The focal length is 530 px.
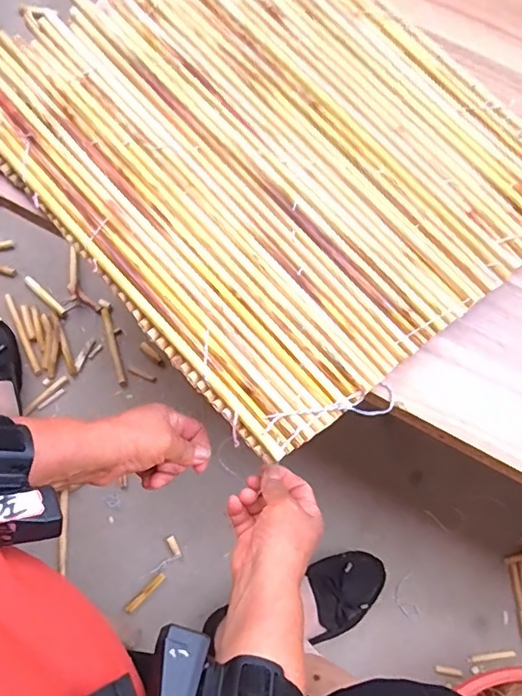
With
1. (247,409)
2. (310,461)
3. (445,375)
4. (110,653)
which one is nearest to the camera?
(110,653)

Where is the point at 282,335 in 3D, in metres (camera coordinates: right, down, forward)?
(0.016, -0.008, 0.446)

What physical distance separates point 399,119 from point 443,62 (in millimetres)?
76

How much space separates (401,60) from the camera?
517 mm

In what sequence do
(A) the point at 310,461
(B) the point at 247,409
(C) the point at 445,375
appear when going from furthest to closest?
(A) the point at 310,461
(C) the point at 445,375
(B) the point at 247,409

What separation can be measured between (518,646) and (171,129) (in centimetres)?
70.5

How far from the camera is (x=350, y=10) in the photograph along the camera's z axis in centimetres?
53.2

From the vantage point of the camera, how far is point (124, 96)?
493mm

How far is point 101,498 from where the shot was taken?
0.673m

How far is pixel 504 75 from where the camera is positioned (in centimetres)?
55.9

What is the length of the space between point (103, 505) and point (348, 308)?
426 mm

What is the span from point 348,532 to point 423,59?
0.517 meters

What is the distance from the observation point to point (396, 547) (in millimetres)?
689

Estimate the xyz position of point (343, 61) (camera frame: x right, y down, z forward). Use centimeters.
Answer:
(7.0, -25.0, 51.3)

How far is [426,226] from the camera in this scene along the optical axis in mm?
478

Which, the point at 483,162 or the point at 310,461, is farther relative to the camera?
the point at 310,461

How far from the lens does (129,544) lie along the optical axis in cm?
66.1

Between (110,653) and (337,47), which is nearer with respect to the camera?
(110,653)

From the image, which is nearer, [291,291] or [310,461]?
[291,291]

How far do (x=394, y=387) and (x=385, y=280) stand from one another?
8.9 cm

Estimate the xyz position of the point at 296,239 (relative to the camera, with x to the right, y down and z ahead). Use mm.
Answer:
(28, -89, 469)

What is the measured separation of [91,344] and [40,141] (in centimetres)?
30.9

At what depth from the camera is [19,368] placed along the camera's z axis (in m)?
0.677
